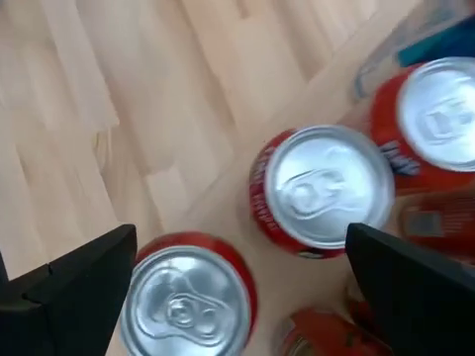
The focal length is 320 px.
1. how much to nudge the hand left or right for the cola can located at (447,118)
Right 3.8 in
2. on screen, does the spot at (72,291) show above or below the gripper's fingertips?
Below
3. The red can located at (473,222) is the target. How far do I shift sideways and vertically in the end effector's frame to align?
Right 5.5 in, then down 1.2 in
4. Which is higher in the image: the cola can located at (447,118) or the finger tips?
The cola can located at (447,118)
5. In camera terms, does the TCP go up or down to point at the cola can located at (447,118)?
Up
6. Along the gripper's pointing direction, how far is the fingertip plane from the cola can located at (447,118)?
2.0 in
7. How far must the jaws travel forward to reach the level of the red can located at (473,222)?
2.6 in
